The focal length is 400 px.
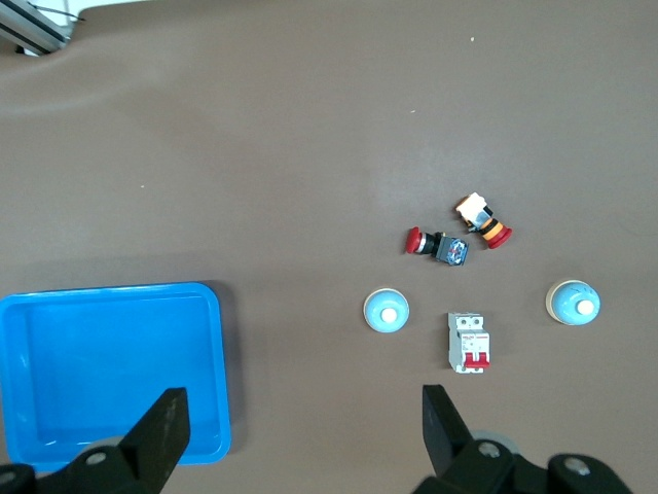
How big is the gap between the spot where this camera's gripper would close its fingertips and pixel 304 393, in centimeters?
45.4

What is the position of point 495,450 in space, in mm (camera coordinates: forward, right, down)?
(103, 43, 52)

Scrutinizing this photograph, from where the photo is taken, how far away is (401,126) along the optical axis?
1.844 ft

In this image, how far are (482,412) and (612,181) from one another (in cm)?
37.7

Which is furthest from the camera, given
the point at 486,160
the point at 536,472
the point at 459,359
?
the point at 486,160

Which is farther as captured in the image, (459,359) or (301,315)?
(301,315)

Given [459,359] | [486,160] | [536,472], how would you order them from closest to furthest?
[536,472] < [459,359] < [486,160]

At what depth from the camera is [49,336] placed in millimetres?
595

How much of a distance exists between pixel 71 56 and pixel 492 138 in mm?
622

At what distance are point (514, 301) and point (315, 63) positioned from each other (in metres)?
0.443

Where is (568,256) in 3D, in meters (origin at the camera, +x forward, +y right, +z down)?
(0.563, 0.338, 0.012)

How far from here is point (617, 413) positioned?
57.2 centimetres

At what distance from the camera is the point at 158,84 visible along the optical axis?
0.574m

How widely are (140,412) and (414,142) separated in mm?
572

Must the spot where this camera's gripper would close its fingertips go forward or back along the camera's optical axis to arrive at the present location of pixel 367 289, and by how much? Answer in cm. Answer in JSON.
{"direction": "forward", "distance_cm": 41.4}

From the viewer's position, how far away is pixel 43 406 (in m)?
0.603

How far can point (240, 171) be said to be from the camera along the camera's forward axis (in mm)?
575

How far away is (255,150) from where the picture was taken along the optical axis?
0.573m

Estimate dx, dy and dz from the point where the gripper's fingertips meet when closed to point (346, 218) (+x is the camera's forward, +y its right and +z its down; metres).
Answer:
(0.409, 0.033, -0.103)

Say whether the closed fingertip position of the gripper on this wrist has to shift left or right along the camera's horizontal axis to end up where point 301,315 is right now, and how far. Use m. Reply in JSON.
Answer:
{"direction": "left", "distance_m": 0.032}

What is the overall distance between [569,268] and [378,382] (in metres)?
0.319

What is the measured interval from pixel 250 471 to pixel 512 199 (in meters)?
0.560

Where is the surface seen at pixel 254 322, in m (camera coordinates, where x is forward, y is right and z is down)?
(0.587, -0.113, 0.109)

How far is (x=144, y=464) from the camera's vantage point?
115mm

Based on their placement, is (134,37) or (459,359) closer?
(459,359)

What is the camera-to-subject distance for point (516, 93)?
553mm
